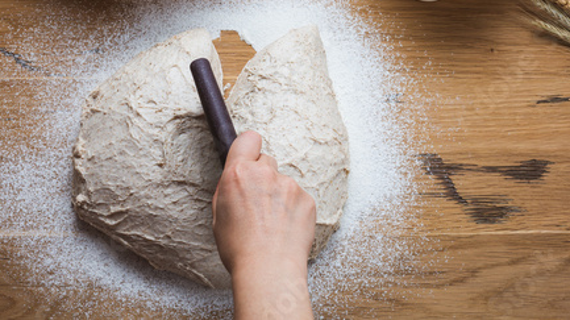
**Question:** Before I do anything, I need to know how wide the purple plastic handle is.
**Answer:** 0.019 m

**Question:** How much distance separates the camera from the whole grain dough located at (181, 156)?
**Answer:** 0.598 m

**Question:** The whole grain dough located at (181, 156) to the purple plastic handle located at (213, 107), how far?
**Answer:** 0.068 m

